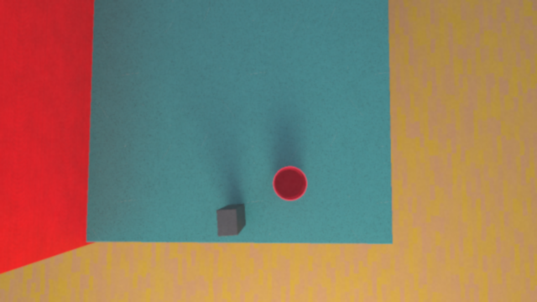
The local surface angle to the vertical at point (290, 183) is 90 degrees.
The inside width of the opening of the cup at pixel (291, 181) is 82 mm.
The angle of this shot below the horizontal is 86 degrees.
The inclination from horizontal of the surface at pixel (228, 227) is 0 degrees.
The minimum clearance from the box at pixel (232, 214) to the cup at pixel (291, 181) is 94 mm.
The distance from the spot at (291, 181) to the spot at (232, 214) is 274 mm.
